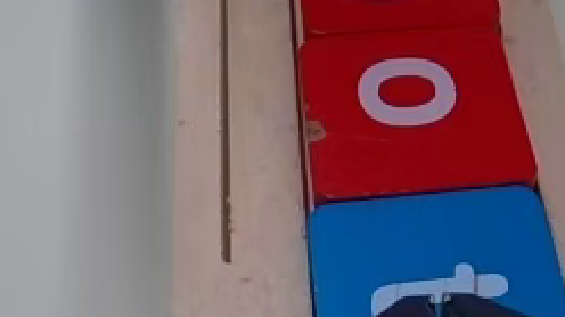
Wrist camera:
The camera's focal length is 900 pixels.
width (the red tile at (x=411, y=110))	3.0 centimetres
